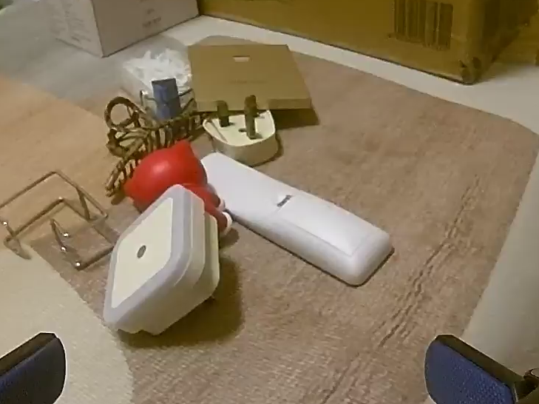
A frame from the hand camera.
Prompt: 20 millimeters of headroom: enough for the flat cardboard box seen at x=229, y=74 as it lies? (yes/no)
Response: no

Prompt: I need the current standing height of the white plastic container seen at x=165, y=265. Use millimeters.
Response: about 54 millimeters

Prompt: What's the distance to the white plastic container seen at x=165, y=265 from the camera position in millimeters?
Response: about 251 millimeters

